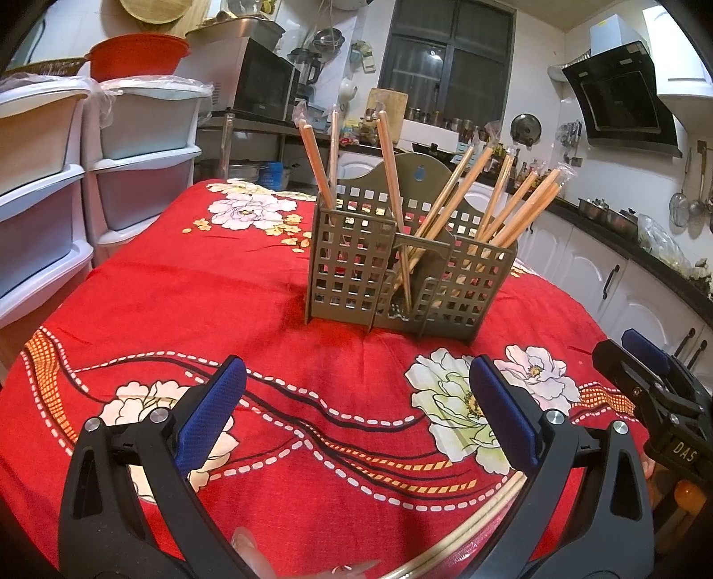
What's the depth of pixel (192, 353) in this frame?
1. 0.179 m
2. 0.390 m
1
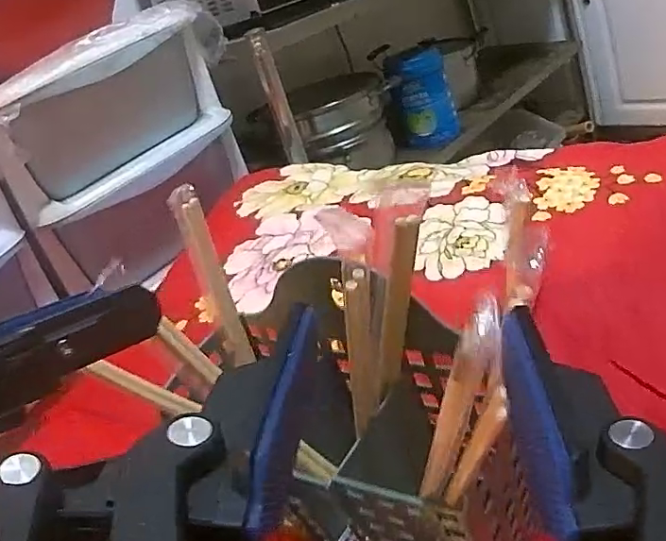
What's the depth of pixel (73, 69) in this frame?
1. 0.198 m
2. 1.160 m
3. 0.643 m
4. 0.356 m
3
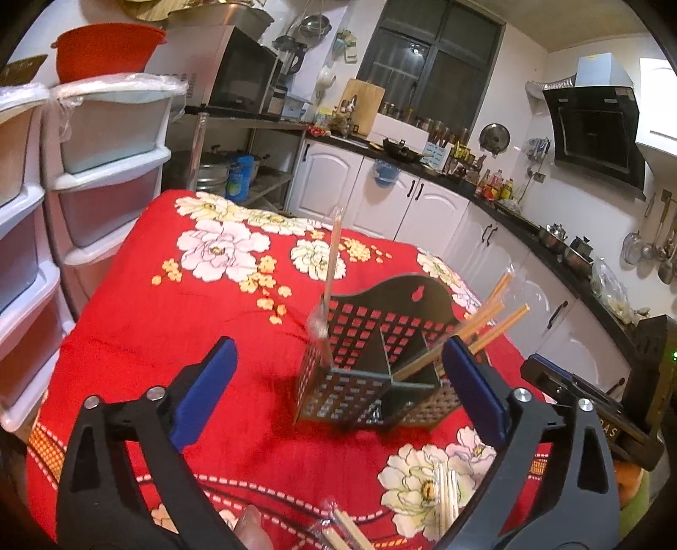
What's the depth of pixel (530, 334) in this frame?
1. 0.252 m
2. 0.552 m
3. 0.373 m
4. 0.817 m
4
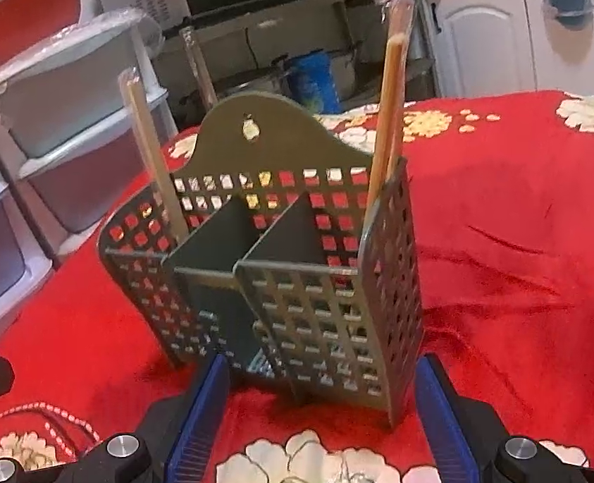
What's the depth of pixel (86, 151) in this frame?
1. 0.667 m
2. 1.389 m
1
